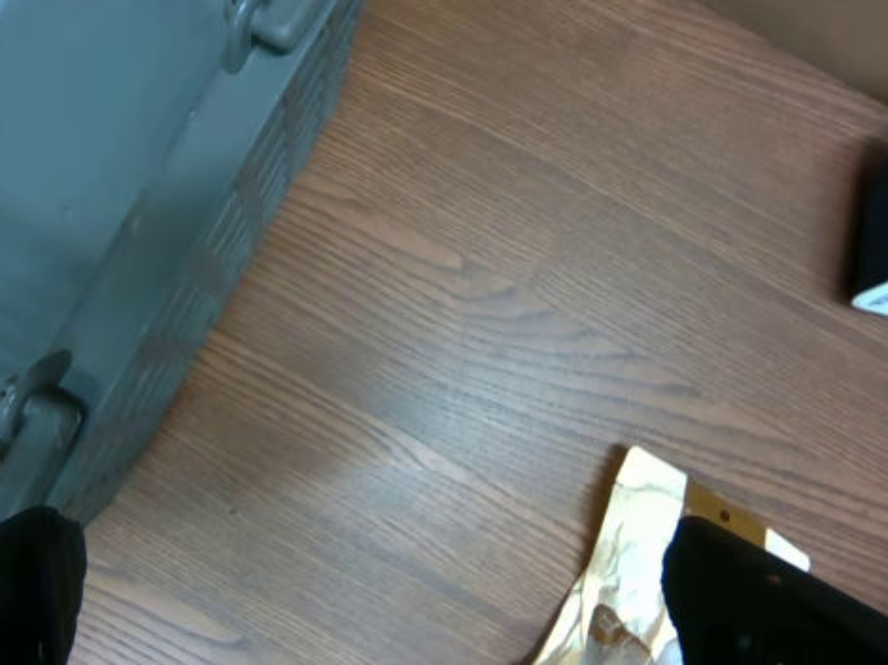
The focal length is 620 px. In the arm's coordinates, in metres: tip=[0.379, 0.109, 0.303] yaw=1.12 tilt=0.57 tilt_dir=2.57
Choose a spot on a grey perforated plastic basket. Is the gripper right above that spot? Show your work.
Grey perforated plastic basket: at (36, 142)
Where the gripper would land: (330, 428)
Gap right in the picture ≈ -0.196 m
Gap up in the picture ≈ 0.185 m
Picture right, in the arm's axes = (cos(yaw), sin(yaw)) = (cos(1.12), sin(1.12)) = (0.436, 0.900)
Picture up, in the arm's axes = (-sin(yaw), cos(yaw)) = (-0.900, 0.436)
Move = gap right × picture right + gap up × picture up = -0.196 × (0.436, 0.900) + 0.185 × (-0.900, 0.436) = (-0.252, -0.096) m
New position = tip + move = (0.379, 0.109) + (-0.252, -0.096) = (0.127, 0.013) m
Length of the move = √((-0.252)² + (-0.096)²) = 0.270 m
Lined up (within 0.02 m)? 0.270 ≥ 0.02, so no
